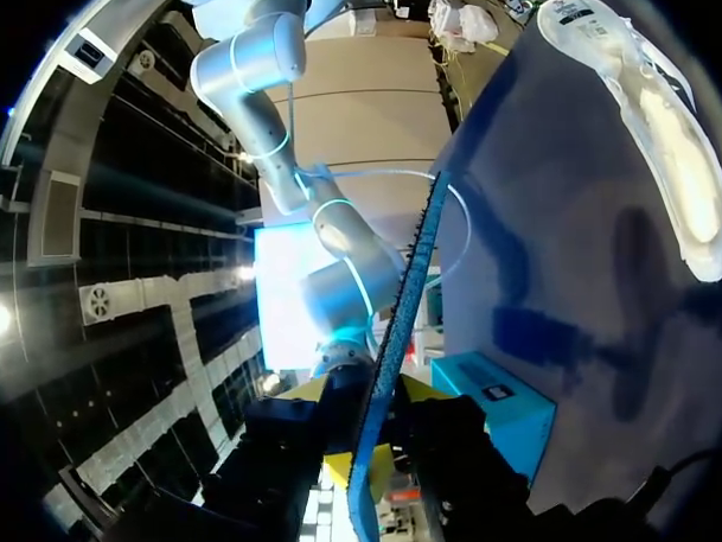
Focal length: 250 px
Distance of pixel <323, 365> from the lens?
1.0ft

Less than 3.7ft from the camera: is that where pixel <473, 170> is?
yes

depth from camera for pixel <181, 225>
13.8ft

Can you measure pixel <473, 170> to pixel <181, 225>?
18.0ft

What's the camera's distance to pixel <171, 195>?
12.5ft

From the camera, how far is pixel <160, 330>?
12.0ft

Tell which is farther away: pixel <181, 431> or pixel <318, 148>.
pixel <181, 431>

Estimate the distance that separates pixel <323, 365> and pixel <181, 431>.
20.2ft

